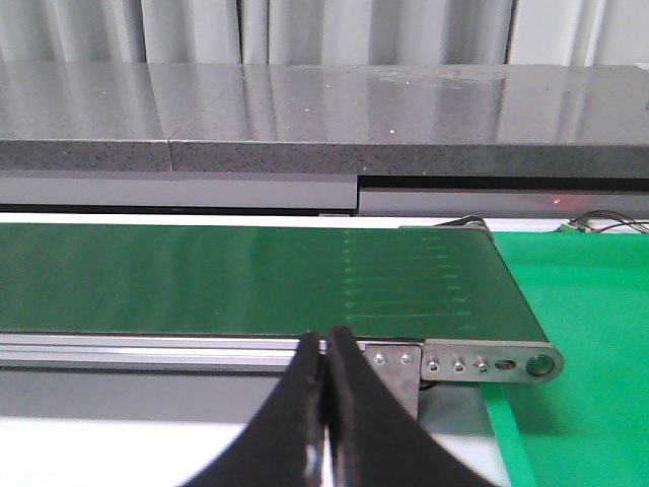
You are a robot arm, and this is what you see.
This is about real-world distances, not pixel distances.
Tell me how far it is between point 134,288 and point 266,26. approx. 928mm
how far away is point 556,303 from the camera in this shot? approx. 448mm
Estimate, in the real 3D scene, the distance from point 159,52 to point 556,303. approx. 1042mm
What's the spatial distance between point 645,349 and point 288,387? approx. 406mm
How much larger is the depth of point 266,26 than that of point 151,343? approx. 826mm
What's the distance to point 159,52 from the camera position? approx. 1166mm
